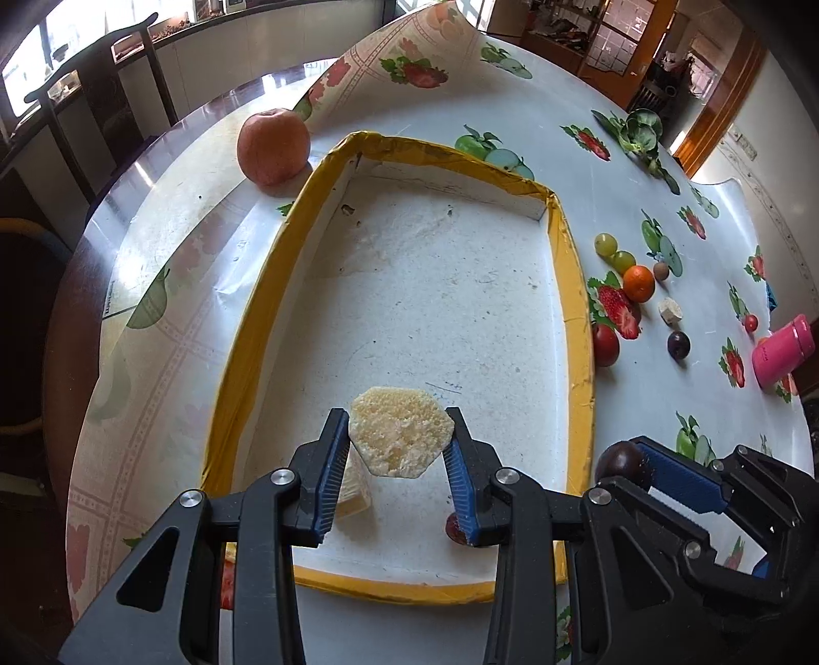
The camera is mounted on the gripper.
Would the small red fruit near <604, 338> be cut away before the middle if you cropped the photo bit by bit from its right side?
yes
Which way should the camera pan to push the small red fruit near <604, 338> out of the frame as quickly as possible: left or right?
left
